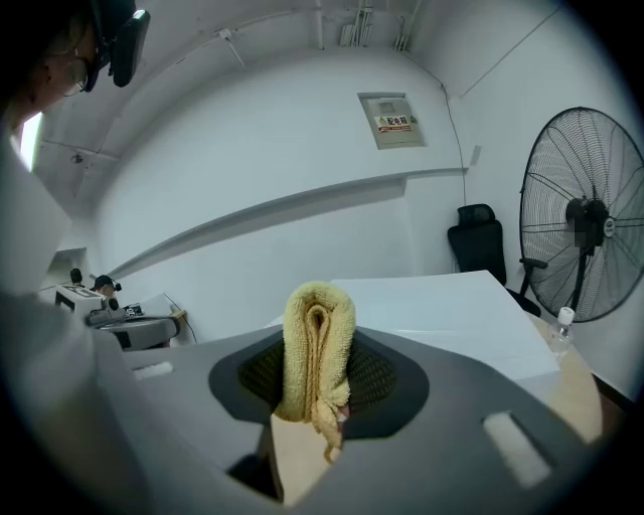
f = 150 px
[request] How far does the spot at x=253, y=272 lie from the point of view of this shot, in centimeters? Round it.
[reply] About 125cm
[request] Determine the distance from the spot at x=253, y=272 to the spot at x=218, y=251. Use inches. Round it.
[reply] About 15in
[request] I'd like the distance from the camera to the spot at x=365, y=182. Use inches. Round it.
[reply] About 42in
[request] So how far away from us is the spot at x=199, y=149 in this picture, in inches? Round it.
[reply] About 39in
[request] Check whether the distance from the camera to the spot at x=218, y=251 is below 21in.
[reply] No
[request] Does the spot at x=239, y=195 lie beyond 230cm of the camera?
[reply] No
